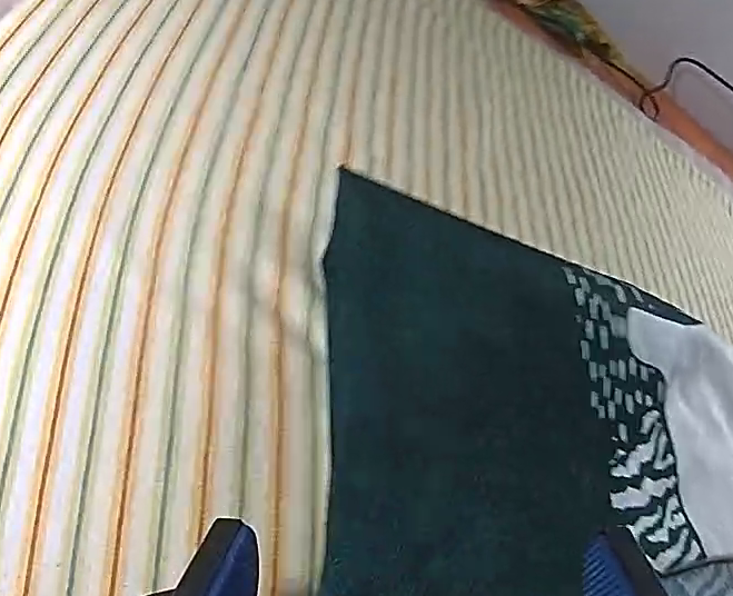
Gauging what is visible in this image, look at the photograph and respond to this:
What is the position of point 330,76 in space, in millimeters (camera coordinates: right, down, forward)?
(-15, -90, 267)

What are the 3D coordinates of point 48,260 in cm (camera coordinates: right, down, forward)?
(-8.2, -1.1, 16.3)

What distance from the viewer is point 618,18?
0.491 meters

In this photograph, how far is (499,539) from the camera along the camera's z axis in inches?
6.88

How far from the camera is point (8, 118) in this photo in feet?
0.590

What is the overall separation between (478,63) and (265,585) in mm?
283

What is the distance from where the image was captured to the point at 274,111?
0.238 meters

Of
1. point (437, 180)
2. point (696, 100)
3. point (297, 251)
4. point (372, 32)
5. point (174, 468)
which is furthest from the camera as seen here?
point (696, 100)

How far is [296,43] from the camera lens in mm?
270

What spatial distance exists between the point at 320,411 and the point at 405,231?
75 mm

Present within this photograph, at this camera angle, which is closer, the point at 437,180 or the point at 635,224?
the point at 437,180

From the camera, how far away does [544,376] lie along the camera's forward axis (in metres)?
0.217

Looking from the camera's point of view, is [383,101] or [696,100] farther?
[696,100]

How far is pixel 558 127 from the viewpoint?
355mm

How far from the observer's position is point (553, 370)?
22.0 centimetres

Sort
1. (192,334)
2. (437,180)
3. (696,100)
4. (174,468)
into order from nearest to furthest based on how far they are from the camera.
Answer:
(174,468) → (192,334) → (437,180) → (696,100)

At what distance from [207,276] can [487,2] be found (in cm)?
32.5

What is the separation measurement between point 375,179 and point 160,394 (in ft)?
0.383

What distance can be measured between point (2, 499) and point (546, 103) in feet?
1.094

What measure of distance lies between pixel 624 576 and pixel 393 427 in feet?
0.320

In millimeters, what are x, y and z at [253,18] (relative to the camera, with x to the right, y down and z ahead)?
(-48, -116, 265)

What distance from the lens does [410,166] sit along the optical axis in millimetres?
262

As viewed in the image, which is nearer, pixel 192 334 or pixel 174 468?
pixel 174 468
